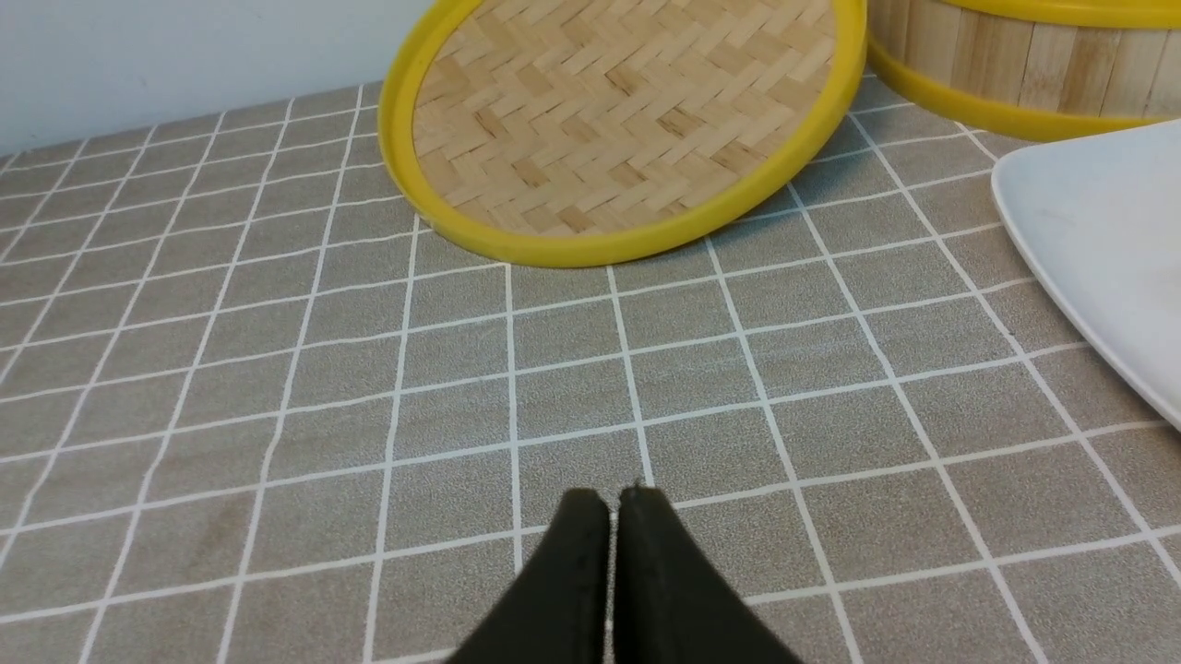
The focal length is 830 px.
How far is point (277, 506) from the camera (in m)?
0.304
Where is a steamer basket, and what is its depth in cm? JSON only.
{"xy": [996, 56], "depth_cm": 39.9}
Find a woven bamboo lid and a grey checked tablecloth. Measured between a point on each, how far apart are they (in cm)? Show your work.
Woven bamboo lid: pixel (626, 119), depth ≈ 44.9 cm
Grey checked tablecloth: pixel (277, 368), depth ≈ 36.2 cm
Offset in the image plane ≈ 20.3 cm
Depth offset = 44.9 - 36.2 = 8.7 cm
Distance = √(offset in the image plane² + depth offset²) = √(20.3² + 8.7²) = 22.1 cm
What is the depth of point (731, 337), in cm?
33.7
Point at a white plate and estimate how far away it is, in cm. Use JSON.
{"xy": [1099, 240], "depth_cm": 33.8}
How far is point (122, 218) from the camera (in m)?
0.479
